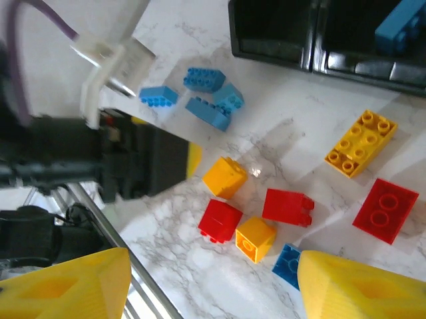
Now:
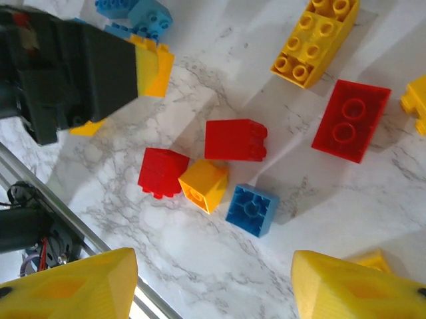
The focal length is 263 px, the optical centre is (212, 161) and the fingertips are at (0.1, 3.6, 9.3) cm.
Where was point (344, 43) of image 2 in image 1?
[383, 150]
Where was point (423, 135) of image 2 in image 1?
out of view
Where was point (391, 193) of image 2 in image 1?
[415, 273]
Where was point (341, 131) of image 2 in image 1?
[377, 217]
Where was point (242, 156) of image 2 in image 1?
[295, 222]
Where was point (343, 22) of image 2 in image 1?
[384, 137]
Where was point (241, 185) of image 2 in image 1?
[289, 244]
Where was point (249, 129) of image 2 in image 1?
[303, 202]
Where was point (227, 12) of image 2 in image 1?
[291, 106]
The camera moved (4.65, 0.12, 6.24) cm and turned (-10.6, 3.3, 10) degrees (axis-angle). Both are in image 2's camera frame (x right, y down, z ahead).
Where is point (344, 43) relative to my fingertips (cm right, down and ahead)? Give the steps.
In image 1: (383, 150)
Lens distortion: small
With the camera's turn undone = (383, 150) rotated by (10.6, -3.3, -10) degrees = (359, 73)
Parallax in y = 73 − 43 = 30 px
Pixels from centre = 73 − 161 = -88 px
Depth = (focal length × move down − pixels from centre × move ahead) / parallax = (263 × 0.12 − (-88) × 6.24) / 30 = (31.56 − (-549.12)) / 30 = 580.68 / 30 = 19.4 cm
Right of the camera = (x − centre x) × depth / focal length = (344 − 212) × 19.4 / 263 = 9.7 cm
Down from the camera = (y − centre y) × depth / focal length = (43 − 161) × 19.4 / 263 = -8.7 cm
From the fingertips = (right, down, depth) − fingertips = (9.7, -8.7, 19.4) − (0.1, 3.6, 9.3) = (9.6, -12.3, 10.1) cm
Would closing now pinch that exact spot? no
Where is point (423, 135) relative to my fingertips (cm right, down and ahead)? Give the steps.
In image 1: out of view, so can't triangulate
Estimated depth ≈ 15.7 cm
Right of the camera = (x − centre x) × depth / focal length = (423 − 212) × 15.7 / 263 = 12.6 cm
Down from the camera = (y − centre y) × depth / focal length = (135 − 161) × 15.7 / 263 = -1.6 cm
From the fingertips = (right, down, depth) − fingertips = (12.6, -1.6, 15.7) − (0.1, 3.6, 9.3) = (12.5, -5.2, 6.4) cm
Would closing now pinch that exact spot? no
